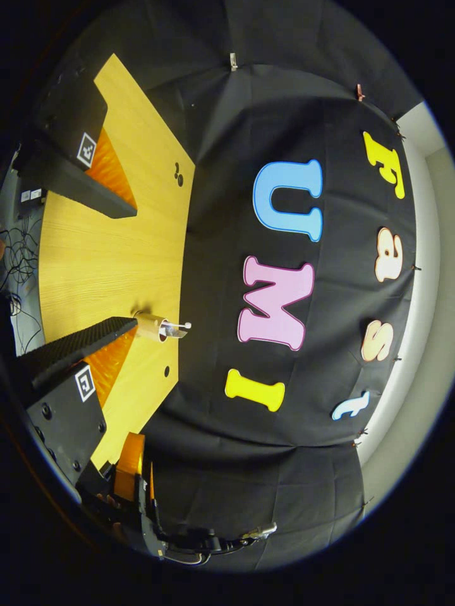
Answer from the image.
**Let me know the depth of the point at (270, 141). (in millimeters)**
About 603mm from the camera.

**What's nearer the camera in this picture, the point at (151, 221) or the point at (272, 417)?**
Going with the point at (151, 221).

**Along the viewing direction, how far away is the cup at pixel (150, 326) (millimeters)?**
Around 551mm.

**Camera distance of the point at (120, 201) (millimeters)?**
Maybe 99mm.

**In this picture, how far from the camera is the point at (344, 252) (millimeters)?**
643mm, roughly.

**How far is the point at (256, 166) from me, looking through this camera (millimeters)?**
Around 665mm.

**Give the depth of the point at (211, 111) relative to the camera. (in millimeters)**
It's roughly 552mm from the lens.

